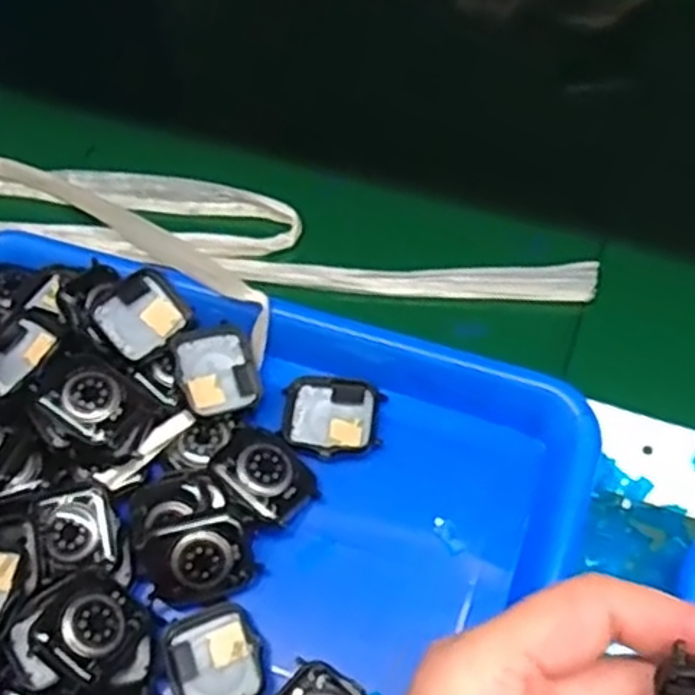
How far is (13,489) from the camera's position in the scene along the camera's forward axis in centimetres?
38.2

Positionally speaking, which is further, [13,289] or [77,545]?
[13,289]

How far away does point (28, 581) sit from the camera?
1.186ft

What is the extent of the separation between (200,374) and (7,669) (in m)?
0.15

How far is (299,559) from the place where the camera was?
385 mm

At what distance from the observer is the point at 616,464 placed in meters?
0.40

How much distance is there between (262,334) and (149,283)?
0.199ft

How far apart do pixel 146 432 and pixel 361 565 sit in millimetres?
114

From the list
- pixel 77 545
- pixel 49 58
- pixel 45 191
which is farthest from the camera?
pixel 49 58

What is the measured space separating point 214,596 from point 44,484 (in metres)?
0.09

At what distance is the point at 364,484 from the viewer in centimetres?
39.7

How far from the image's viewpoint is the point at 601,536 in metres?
0.38

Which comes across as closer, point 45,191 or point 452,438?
point 452,438

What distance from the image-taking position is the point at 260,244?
464mm

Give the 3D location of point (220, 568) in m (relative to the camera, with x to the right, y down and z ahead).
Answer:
(-0.054, 0.093, 0.365)

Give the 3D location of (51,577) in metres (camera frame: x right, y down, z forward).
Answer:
(-0.126, 0.097, 0.366)

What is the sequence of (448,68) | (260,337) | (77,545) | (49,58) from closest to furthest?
(77,545) < (260,337) < (49,58) < (448,68)

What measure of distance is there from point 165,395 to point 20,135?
99.5cm

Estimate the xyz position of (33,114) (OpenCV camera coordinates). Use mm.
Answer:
(-456, -338, 1264)

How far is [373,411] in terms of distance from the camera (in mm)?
408

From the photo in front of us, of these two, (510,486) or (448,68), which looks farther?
(448,68)

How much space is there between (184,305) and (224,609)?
146mm

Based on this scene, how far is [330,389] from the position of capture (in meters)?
0.42
